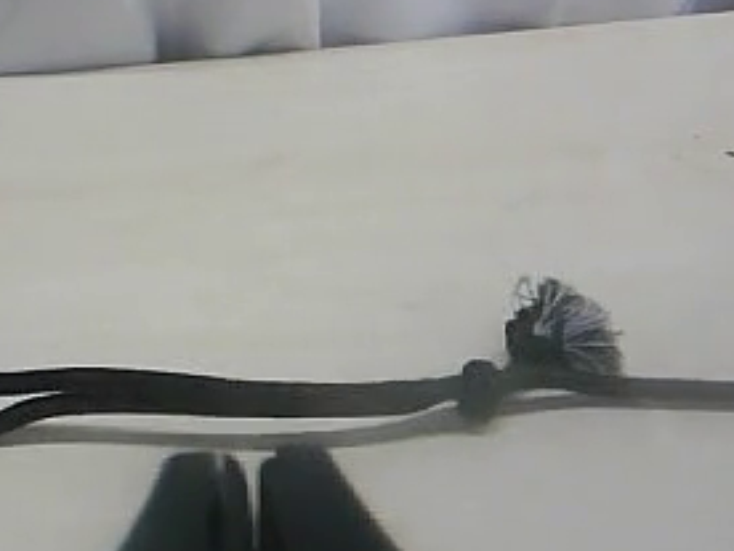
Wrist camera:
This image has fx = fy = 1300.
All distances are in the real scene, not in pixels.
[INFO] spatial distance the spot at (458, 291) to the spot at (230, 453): 4.9 inches
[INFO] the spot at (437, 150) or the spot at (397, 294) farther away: The spot at (437, 150)
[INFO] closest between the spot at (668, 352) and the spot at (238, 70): The spot at (668, 352)
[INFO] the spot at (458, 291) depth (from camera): 19.6 inches
